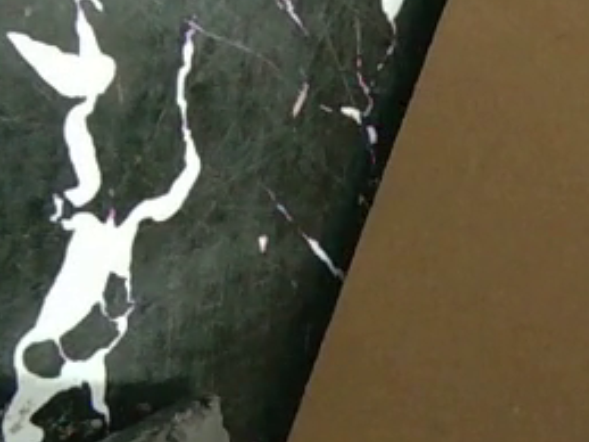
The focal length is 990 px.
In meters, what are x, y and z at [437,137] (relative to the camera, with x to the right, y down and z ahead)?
(0.022, -0.012, 0.148)

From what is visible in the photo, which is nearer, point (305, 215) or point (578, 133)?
point (578, 133)

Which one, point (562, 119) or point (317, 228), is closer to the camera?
point (562, 119)

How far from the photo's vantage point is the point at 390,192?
0.15m

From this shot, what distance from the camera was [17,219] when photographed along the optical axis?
4.77 inches

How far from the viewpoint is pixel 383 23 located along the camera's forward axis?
157 millimetres

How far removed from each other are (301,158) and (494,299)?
0.119 ft

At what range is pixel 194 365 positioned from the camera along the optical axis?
0.15 meters

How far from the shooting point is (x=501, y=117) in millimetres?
142

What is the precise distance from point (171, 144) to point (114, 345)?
2.8 cm

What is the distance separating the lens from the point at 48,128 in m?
0.12

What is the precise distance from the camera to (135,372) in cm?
14.3

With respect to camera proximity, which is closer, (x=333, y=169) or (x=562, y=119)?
(x=562, y=119)

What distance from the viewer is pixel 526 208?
0.456ft

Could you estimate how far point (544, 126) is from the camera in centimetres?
13.8

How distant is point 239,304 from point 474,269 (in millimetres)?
36

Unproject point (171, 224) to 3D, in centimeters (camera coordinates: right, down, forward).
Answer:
(-1.5, 0.1, 13.8)

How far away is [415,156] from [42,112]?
0.180 ft

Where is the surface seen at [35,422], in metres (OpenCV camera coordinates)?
(-0.032, 0.026, 0.132)

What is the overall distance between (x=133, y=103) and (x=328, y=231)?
47 millimetres

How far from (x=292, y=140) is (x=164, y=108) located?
2.5 centimetres
